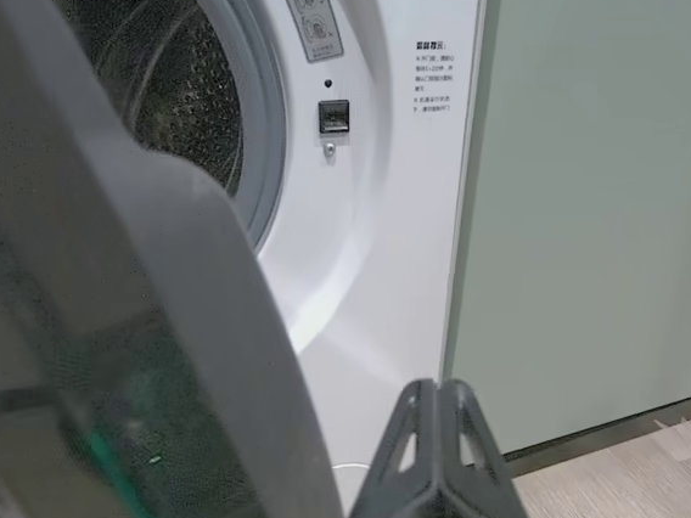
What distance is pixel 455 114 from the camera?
416 mm

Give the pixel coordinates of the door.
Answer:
(28,370)

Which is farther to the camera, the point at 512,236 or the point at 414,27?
the point at 512,236

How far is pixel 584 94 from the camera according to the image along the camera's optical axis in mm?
439

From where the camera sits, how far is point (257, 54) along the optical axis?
378mm

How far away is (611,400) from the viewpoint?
2.220 feet

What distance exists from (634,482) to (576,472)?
0.260 feet

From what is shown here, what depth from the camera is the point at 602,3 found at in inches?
16.00

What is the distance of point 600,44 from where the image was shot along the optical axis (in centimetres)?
42.2

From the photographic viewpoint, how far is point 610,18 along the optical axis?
413 millimetres

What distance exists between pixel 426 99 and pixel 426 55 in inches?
1.11

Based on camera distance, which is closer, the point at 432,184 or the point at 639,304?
the point at 432,184

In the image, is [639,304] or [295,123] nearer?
[295,123]

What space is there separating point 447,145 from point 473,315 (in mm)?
170

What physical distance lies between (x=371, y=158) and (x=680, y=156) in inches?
11.43

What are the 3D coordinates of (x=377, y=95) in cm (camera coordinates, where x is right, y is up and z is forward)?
(2.2, 10.9, 41.0)

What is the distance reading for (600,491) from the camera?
2.320ft

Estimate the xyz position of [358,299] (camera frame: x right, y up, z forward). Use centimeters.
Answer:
(1.0, -3.4, 47.5)
